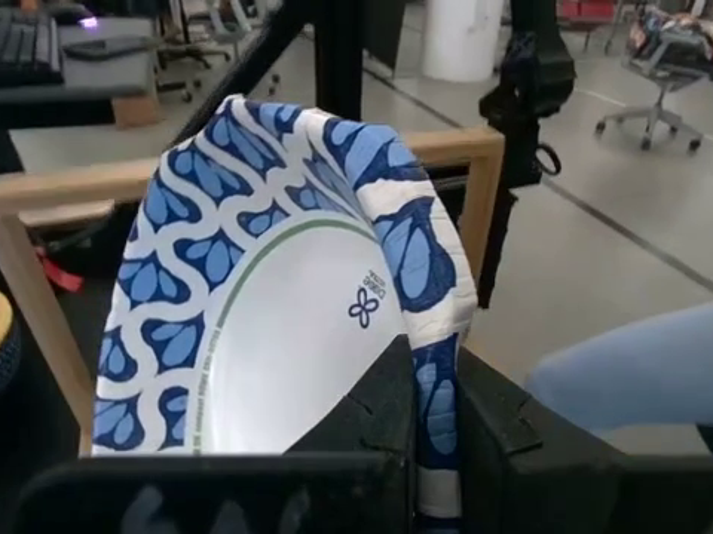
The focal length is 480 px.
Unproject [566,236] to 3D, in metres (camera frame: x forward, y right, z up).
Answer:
(1.961, 0.877, 0.127)

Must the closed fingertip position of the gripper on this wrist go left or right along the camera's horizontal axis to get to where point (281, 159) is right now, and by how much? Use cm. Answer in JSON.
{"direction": "left", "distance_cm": 3.8}

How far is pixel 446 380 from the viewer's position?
82 mm

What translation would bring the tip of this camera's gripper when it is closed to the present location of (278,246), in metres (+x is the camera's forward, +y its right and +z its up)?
(0.059, -0.042, 0.027)

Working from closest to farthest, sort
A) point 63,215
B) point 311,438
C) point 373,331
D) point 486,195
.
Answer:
point 311,438, point 373,331, point 486,195, point 63,215

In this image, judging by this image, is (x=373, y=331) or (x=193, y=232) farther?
(x=193, y=232)

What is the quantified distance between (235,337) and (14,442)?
8.33 inches

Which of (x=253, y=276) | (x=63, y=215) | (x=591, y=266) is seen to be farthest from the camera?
(x=591, y=266)

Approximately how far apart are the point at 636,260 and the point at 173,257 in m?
2.013

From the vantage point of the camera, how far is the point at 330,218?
0.496ft

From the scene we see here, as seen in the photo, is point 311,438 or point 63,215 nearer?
point 311,438

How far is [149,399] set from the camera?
0.186 m

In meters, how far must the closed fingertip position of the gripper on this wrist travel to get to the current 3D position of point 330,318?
0.049

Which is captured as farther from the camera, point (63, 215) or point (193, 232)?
point (63, 215)

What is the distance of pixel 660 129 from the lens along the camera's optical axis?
310.0 centimetres

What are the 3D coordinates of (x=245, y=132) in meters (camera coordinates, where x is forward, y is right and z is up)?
(0.151, -0.034, 0.042)

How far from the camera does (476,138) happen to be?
276 millimetres

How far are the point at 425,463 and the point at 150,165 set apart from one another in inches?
7.97

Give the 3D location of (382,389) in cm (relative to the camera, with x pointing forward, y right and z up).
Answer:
(7.6, 0.4, -2.0)

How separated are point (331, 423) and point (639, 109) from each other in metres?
3.823

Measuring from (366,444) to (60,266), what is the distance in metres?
0.455

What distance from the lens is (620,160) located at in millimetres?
2640

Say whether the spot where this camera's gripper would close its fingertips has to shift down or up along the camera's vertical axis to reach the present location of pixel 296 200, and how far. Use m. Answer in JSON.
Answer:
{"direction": "up", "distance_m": 0.041}

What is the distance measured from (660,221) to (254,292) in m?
2.385

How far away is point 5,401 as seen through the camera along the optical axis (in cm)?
31.9

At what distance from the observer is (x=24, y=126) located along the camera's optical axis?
705 mm

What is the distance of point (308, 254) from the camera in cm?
15.9
